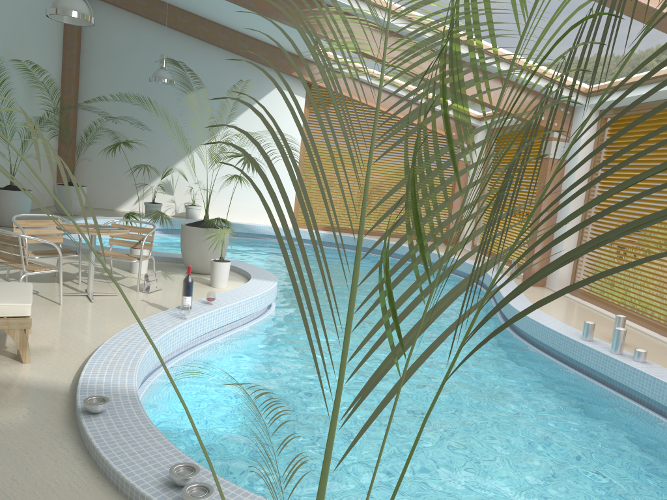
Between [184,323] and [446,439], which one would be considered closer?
[446,439]

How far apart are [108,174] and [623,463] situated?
1303cm

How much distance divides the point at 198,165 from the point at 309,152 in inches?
547

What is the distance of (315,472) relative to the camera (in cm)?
355

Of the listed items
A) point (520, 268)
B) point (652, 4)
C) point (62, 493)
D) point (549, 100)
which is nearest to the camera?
point (520, 268)

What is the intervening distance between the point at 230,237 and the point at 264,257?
2650 millimetres

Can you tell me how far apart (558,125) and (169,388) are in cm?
779

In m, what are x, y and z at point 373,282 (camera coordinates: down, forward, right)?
(0.57, 10.01, 0.69)

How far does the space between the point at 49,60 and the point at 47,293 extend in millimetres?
8793

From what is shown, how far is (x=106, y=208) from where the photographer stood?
1429 centimetres

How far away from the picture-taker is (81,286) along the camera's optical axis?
6450 mm

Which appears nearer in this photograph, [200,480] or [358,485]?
[200,480]

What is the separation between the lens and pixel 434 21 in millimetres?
1167

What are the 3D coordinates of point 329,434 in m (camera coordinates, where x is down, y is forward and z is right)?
(0.27, 0.84, -0.01)

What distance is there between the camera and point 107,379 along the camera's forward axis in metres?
3.76

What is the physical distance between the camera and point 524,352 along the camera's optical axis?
673cm

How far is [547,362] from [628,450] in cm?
208

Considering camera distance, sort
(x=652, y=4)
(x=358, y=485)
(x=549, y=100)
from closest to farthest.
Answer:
(x=358, y=485), (x=652, y=4), (x=549, y=100)

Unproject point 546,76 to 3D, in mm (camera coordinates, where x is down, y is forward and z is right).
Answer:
(-2693, 8961, 3299)

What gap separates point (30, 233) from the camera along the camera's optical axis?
6358 mm

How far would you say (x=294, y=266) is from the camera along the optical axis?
35.2 feet

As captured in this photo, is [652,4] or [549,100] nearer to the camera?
[652,4]

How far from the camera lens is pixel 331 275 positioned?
10.3 metres
